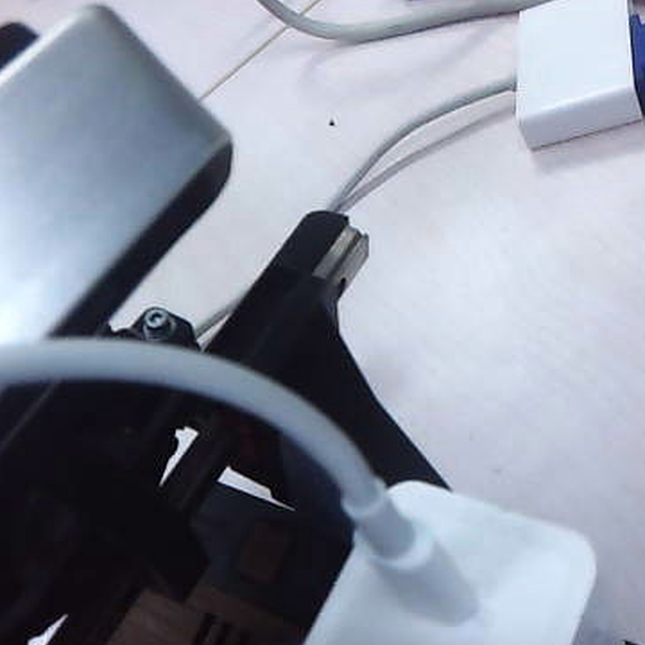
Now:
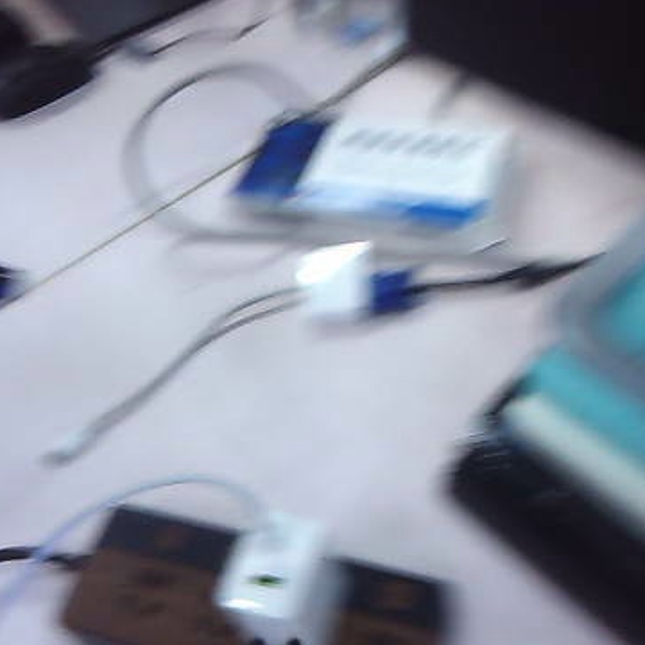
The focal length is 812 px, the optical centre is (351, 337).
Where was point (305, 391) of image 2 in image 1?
[522, 266]
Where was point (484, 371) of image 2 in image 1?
out of view
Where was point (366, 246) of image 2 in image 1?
out of view
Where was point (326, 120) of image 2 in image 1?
out of view
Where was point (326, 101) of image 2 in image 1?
out of view
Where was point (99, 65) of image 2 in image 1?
out of view
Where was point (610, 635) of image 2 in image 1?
out of view
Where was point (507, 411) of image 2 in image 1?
out of view
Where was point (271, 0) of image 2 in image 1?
out of view
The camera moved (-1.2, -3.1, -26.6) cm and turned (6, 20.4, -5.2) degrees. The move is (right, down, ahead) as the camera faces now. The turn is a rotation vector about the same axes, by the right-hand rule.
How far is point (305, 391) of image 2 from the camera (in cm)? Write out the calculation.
Match in image 1: (522, 266)
Lens distortion: small
Without the rotation = (522, 266) rotated by (-6, -20.4, 5.2) degrees = (231, 355)
Shift in x = 231 − 305 = -74 px
Pixels from centre = 231 − 351 = -120 px
Depth = (focal length × move right − pixels from centre × move ahead) ÷ shift = (812 × (-1.2) − (-120) × (-26.6)) ÷ (-74) = (-974.4 − 3192) ÷ (-74) = -4166.4 ÷ (-74) = 56.3 cm
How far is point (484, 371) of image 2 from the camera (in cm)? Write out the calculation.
Match in image 1: out of view, so can't triangulate
Depth by eye ≈ 55.0 cm
